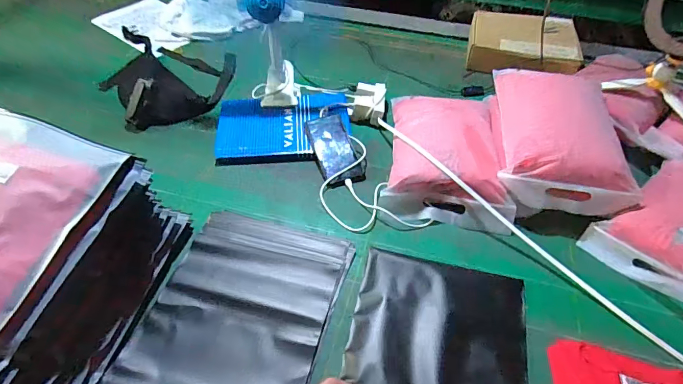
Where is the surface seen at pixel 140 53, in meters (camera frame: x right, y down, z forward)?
(-0.534, -0.367, 1.075)

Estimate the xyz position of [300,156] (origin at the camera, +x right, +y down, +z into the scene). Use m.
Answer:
(-0.084, -0.072, 0.827)

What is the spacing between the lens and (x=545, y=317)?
63.8 cm

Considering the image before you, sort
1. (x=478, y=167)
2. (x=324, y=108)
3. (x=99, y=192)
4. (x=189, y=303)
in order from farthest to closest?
(x=324, y=108) > (x=478, y=167) > (x=189, y=303) > (x=99, y=192)

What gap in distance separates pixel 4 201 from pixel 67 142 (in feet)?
0.34

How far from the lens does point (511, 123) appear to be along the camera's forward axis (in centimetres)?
76.6

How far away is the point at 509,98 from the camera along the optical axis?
0.80 metres

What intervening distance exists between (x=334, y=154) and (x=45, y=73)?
0.83m

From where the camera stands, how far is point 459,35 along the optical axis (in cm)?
121.4

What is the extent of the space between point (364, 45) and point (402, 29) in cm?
16.6

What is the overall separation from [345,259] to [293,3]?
879mm

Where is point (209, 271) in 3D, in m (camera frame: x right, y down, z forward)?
(-0.215, 0.130, 0.658)

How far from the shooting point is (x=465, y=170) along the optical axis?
71.1cm

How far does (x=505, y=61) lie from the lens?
101.2cm

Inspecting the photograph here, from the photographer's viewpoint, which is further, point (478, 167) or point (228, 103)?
point (228, 103)

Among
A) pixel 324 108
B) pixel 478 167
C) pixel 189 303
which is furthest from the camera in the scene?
pixel 324 108

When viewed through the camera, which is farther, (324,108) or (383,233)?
(324,108)

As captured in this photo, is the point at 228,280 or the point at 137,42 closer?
the point at 228,280

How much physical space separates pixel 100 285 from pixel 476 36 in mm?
973

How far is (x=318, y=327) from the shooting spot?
60.6 cm

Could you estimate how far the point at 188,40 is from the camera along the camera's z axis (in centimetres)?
109.3

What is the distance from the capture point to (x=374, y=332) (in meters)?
0.59

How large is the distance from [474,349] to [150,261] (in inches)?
19.58
